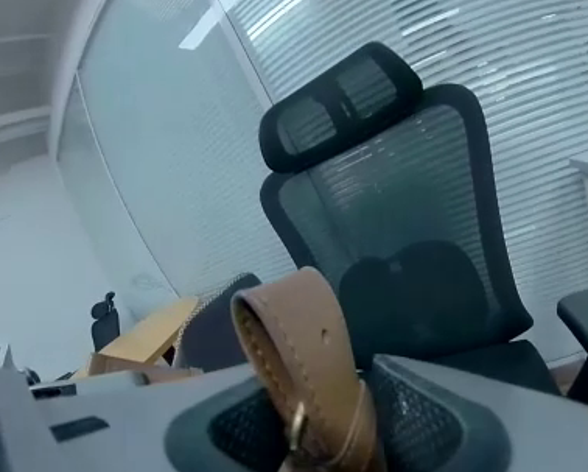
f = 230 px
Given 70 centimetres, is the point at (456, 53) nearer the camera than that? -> Yes.
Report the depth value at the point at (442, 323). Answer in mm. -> Roughly 419 millimetres.
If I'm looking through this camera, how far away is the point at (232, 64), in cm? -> Roughly 63.6 centimetres.
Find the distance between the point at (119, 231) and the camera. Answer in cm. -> Roughly 142.2 centimetres.
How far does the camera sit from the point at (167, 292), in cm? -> Roughly 138.0 centimetres.
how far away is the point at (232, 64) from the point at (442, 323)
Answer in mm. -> Roughly 904 millimetres.
